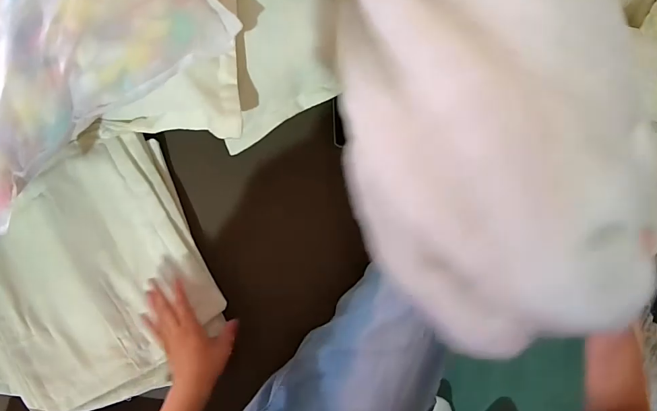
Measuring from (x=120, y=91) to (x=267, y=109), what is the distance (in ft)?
0.774

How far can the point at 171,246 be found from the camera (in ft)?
1.893

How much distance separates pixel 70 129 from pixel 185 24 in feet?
0.603

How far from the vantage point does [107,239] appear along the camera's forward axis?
0.554 meters

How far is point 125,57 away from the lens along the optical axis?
0.387 m

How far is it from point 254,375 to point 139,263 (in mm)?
244

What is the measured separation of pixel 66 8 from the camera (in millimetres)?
342

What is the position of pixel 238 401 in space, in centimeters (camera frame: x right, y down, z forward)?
(-13.2, 30.7, 58.1)

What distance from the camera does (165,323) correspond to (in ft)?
1.645

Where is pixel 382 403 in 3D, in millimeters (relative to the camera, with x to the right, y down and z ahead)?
(75, 266, 505)

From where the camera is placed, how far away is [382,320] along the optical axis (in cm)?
53.7

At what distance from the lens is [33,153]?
0.379 m

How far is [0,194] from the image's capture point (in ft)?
1.173

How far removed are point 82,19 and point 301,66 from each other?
13.16 inches

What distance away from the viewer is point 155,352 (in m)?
0.558

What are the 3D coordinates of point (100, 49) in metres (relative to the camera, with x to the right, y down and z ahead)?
(-0.239, -0.160, 0.364)
